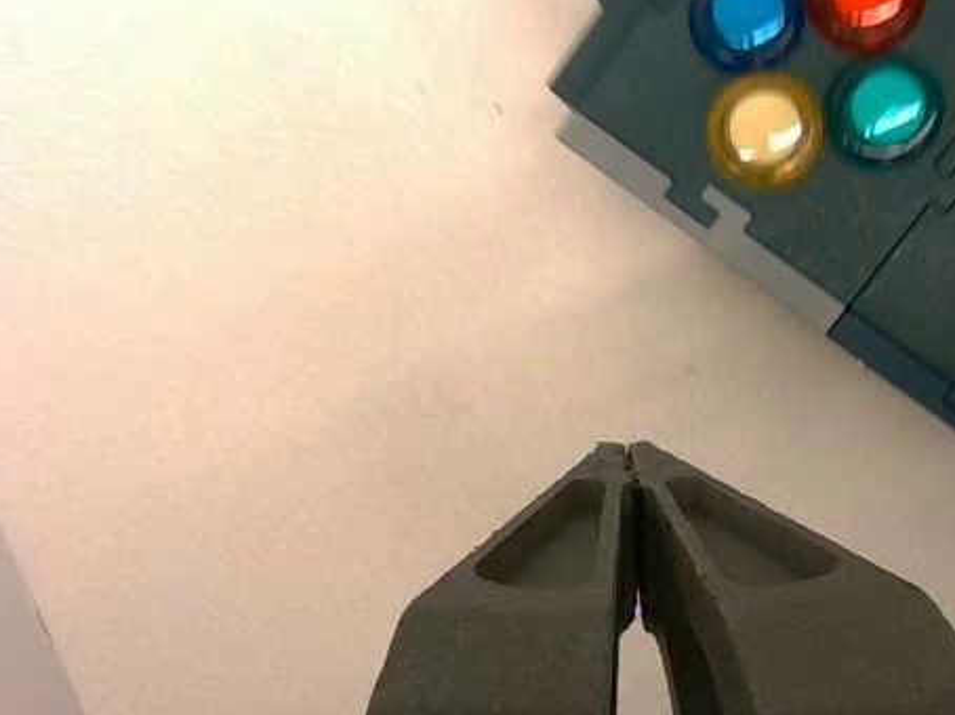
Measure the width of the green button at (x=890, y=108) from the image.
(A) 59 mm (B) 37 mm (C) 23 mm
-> (C)
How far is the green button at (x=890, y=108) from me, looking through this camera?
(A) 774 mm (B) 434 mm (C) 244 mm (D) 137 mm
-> (C)
